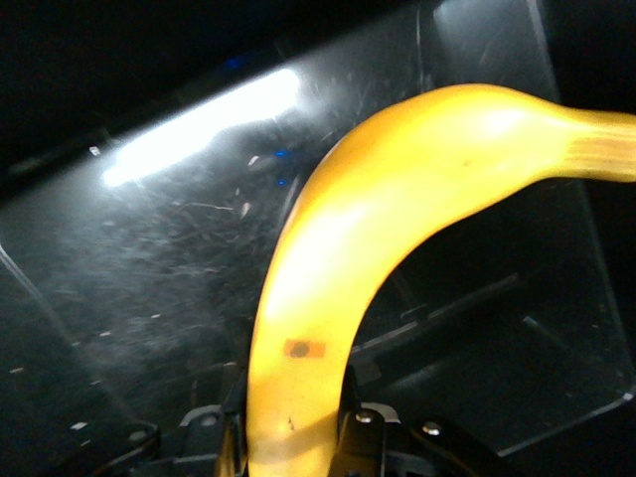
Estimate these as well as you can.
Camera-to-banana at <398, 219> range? Around 4.3 in.
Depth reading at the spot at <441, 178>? Roughly 4.1 in from the viewpoint.
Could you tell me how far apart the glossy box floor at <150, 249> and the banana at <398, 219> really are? I'd say 4.1 in.
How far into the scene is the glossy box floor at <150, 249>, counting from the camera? The camera is 6.2 in from the glossy box floor at <150, 249>.
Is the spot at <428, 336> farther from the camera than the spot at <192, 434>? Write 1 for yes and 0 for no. 1
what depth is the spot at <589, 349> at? I'd say 7.3 in.
